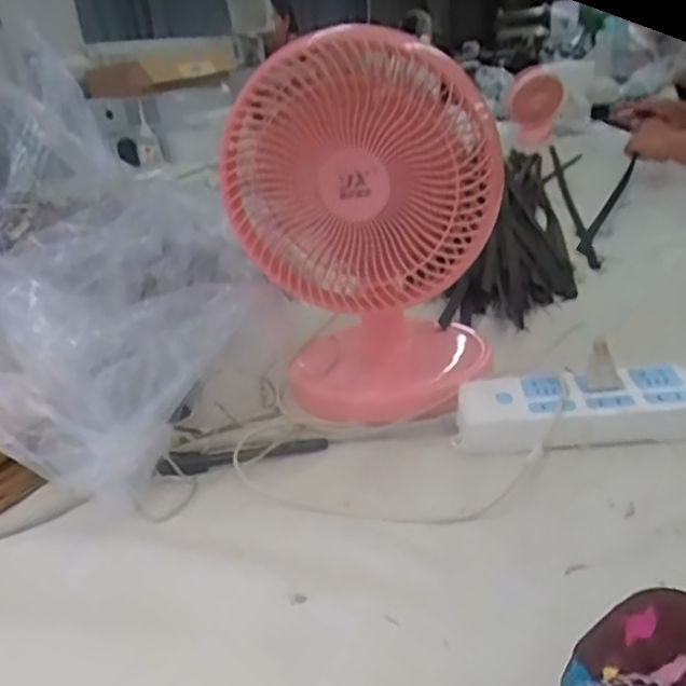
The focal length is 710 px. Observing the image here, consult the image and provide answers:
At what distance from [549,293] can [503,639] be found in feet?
1.700

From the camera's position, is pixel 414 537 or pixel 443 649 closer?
pixel 443 649

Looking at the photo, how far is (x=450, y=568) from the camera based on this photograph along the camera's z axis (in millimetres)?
423

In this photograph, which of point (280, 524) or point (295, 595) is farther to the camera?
point (280, 524)

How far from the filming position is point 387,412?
0.598 m

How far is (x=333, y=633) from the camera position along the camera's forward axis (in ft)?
1.275

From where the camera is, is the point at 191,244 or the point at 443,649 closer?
the point at 443,649

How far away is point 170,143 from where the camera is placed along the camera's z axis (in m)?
2.349

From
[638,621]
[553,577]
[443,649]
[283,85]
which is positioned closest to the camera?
[638,621]

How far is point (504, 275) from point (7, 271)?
54.3 centimetres

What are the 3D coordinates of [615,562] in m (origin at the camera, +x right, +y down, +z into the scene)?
(0.160, 0.129, 0.415)

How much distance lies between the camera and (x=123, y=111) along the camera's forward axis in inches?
90.54

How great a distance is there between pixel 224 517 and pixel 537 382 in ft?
0.860

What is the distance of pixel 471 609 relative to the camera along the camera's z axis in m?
0.390

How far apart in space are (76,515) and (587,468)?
0.367m

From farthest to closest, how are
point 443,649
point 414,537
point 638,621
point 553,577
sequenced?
1. point 414,537
2. point 553,577
3. point 443,649
4. point 638,621

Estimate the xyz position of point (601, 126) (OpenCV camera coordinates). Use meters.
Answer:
(0.773, -0.647, 2.110)

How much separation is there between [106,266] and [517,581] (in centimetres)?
46.4

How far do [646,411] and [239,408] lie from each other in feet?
1.129

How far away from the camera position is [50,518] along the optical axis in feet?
1.698

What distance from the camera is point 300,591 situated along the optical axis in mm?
415

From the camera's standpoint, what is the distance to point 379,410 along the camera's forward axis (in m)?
0.603

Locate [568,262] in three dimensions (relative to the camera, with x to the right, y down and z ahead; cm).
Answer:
(30.1, -10.7, 93.8)
